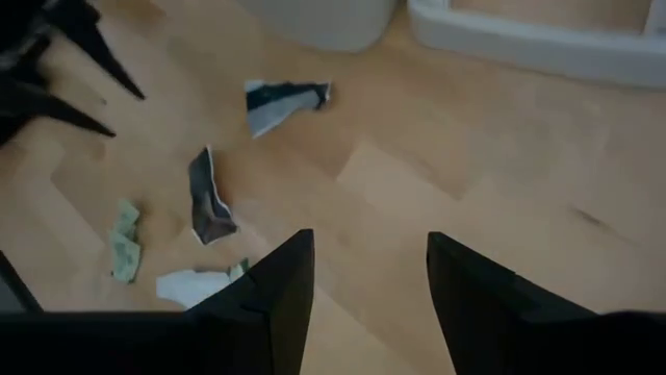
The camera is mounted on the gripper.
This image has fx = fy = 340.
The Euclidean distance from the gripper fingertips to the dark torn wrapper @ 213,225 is 27.6cm.
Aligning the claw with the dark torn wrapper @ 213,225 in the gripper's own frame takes 13.7cm to the left and 10.2cm down.
